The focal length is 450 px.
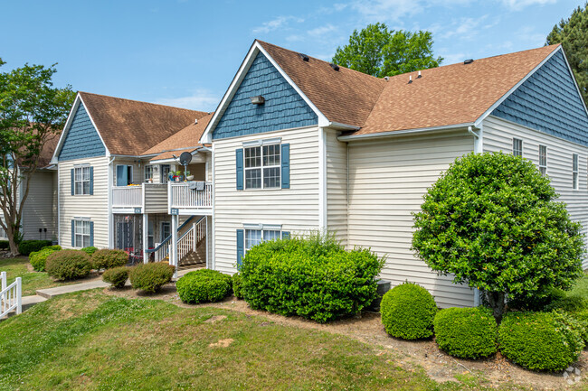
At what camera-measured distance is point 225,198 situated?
17.0 m

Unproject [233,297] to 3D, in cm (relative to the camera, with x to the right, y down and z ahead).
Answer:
(-193, 328, 1431)

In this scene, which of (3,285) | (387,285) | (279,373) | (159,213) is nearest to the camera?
(279,373)

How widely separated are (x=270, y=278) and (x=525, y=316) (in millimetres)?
6012

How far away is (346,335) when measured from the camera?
33.2 feet

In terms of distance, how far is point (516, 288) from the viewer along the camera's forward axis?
869cm

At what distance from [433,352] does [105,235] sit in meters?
19.6

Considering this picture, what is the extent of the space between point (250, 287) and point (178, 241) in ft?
29.4

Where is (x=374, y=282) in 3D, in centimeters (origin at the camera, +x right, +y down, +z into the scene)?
(208, 226, 1159)

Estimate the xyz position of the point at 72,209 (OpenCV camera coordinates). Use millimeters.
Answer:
(-13106, 804, 26391)

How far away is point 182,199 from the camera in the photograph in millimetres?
18938

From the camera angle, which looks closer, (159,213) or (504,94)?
(504,94)

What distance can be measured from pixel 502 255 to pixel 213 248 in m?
11.4

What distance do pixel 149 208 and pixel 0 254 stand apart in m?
14.3

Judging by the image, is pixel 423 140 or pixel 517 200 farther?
pixel 423 140

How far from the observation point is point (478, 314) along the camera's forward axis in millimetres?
8906

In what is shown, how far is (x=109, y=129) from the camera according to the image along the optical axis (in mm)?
24516

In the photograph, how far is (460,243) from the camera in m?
9.09

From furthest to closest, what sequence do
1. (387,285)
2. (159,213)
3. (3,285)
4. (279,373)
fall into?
(159,213) → (3,285) → (387,285) → (279,373)

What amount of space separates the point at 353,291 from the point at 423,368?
9.66 feet

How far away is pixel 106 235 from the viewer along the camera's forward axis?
2375cm

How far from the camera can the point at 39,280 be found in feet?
62.5
